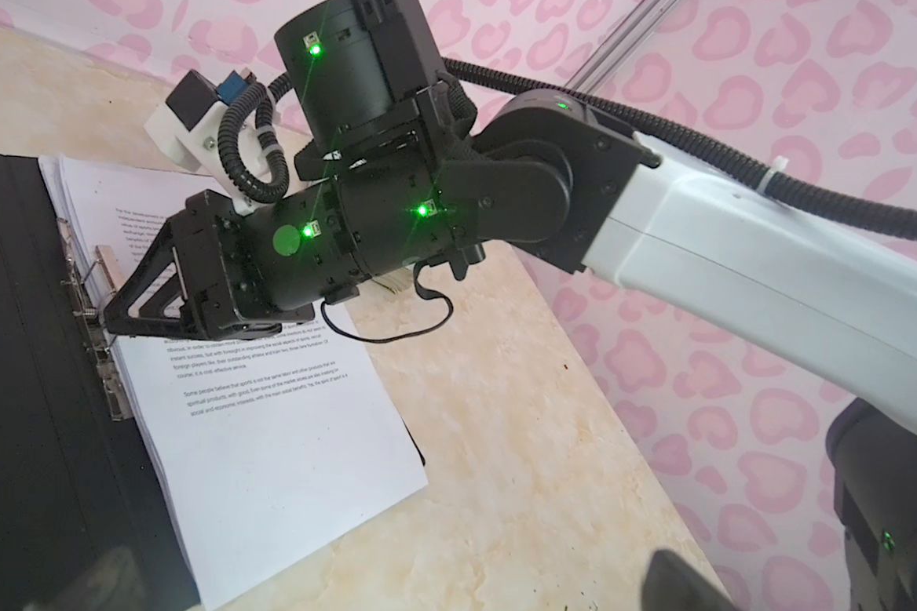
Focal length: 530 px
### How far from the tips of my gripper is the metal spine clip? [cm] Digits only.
30.1

